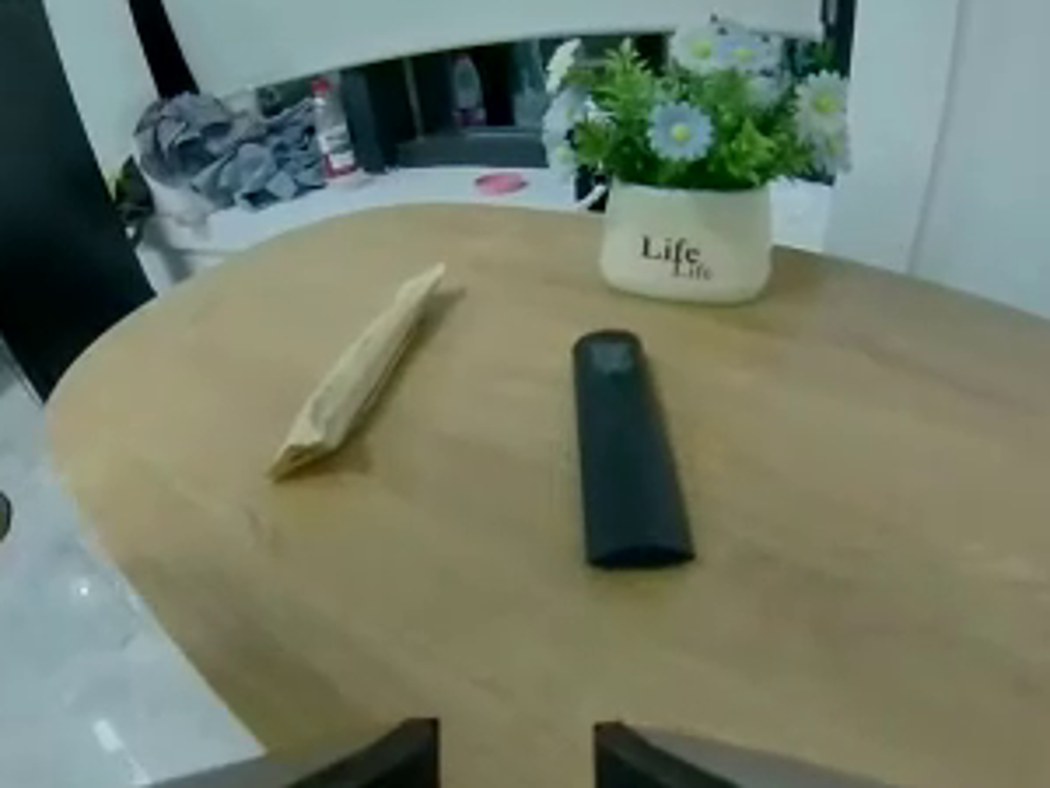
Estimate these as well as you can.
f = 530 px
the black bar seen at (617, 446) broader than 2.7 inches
no
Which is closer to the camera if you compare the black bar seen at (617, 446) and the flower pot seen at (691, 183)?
The black bar is the nearer one.
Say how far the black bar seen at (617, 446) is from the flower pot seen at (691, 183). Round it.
It comes to 0.19 meters.
